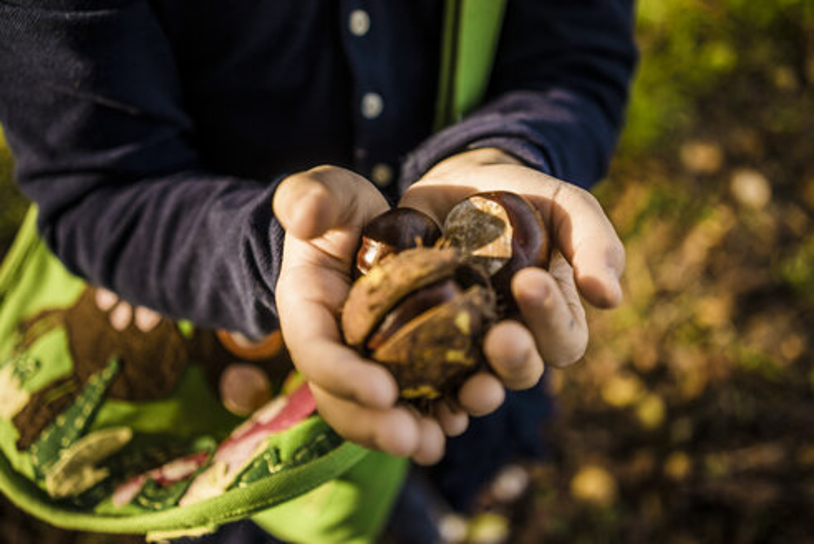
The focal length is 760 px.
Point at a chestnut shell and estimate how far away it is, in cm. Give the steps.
Pixel: (428, 332)
Endpoints: (383, 259), (461, 380)
Size in the image = sqrt((461 - 383)**2 + (380 - 259)**2) = 144 px
True size ~ 4.6 cm
Depth = focal length * true size / size in the image = 760 * 4.6 / 144 = 24.3 cm
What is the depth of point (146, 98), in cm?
30.5
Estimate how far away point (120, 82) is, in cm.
29.7
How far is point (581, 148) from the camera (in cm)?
34.0
